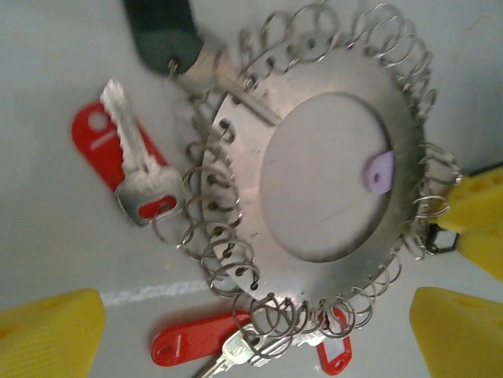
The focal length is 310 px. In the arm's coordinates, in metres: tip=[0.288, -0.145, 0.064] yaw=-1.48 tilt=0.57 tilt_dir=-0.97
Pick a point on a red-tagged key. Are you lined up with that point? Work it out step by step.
Red-tagged key: pixel (184, 342)
Where the gripper would land: (203, 252)
Offset right in the picture: about -0.012 m
Offset up in the picture: about -0.040 m
Picture right, in the arm's axes = (cos(yaw), sin(yaw)) = (cos(-1.48), sin(-1.48)) = (0.091, -0.996)
Picture up, in the arm's axes = (-sin(yaw), cos(yaw)) = (0.996, 0.091)
Move = offset right * picture right + offset up * picture up = -0.012 * (0.091, -0.996) + (-0.040) * (0.996, 0.091) = (-0.041, 0.008) m
New position = tip + move = (0.288, -0.145) + (-0.041, 0.008) = (0.247, -0.137) m
Length of the move = sqrt((-0.041)^2 + 0.008^2) = 0.042 m
Lined up (within 0.02 m)? 0.042 >= 0.02, so no
